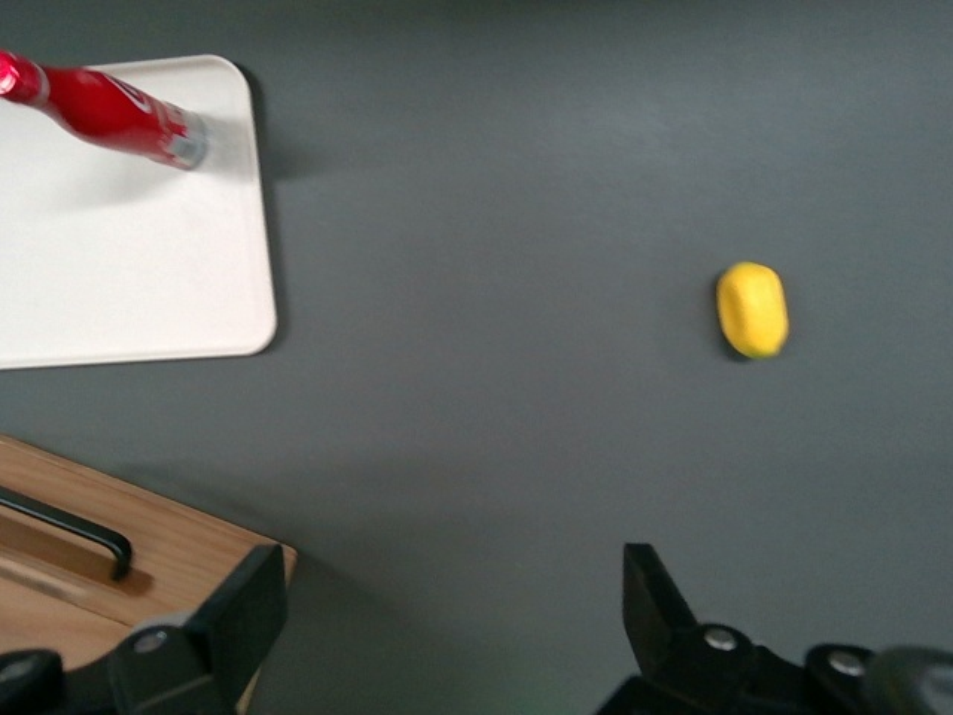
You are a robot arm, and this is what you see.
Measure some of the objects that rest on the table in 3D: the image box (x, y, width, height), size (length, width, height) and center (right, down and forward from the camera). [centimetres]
1. yellow lemon: [716, 262, 73, 97], [8.0, 4.9, 4.6], [23.6, -4.1, 49.4] cm

